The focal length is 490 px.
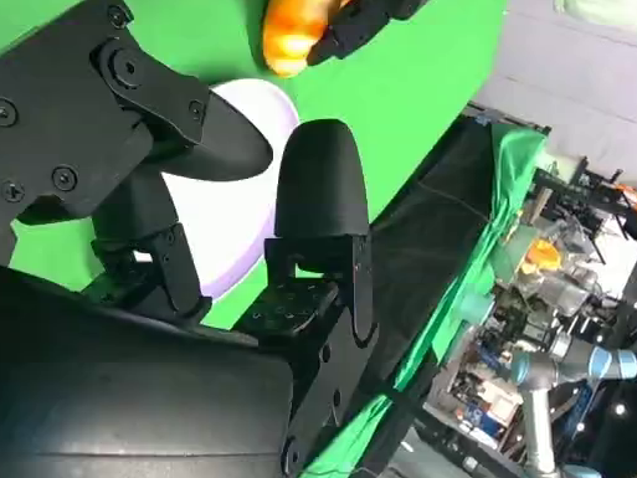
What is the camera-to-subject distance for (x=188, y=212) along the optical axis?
0.345 m

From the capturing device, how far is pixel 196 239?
0.365 metres

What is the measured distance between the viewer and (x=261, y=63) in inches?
13.52

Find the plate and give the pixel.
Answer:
(232, 220)

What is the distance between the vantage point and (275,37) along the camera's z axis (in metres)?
0.317
